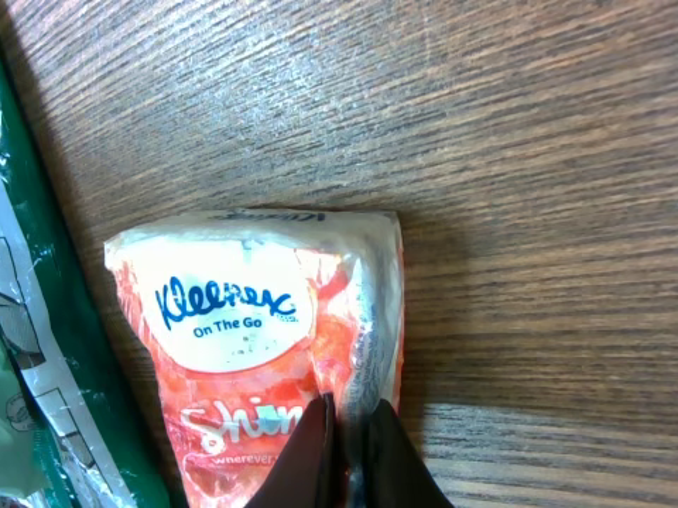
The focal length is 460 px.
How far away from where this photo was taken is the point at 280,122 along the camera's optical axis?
9.2 cm

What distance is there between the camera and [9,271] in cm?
13.0

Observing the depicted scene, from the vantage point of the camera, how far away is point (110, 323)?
14.7 centimetres

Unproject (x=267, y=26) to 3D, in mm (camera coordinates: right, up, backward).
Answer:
(-13, 43, -86)

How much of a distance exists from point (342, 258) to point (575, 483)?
0.067 metres

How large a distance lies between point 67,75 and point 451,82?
0.325 feet

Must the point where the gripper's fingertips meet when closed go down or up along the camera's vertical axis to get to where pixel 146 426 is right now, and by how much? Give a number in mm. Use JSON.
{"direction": "down", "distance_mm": 23}

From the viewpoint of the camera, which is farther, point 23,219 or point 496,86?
point 23,219

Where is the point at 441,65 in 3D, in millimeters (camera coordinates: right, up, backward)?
(17, 31, -74)

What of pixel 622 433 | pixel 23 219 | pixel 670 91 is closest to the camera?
pixel 670 91

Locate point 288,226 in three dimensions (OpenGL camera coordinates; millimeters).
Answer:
(-9, 5, -81)

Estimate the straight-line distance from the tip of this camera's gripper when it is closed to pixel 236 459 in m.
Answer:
0.025

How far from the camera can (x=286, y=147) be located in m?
0.094

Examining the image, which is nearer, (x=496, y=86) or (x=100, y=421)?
(x=496, y=86)

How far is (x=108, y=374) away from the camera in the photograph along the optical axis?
146mm

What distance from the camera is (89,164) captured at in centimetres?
12.5

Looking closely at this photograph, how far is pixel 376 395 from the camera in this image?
83 millimetres

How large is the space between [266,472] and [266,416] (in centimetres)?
1.4

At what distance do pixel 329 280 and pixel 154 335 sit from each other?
0.133 ft

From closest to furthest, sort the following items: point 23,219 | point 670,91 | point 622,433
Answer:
point 670,91 → point 622,433 → point 23,219

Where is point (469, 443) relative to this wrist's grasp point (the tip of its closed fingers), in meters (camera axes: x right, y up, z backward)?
(0.026, -0.006, -0.003)

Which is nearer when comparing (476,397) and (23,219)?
(476,397)

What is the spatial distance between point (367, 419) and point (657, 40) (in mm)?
73

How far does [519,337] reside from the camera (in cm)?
8.4

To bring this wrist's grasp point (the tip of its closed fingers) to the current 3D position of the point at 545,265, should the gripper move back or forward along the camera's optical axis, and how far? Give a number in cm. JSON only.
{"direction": "back", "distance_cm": 1.8}

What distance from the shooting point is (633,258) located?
0.070 metres

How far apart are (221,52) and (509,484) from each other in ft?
0.357
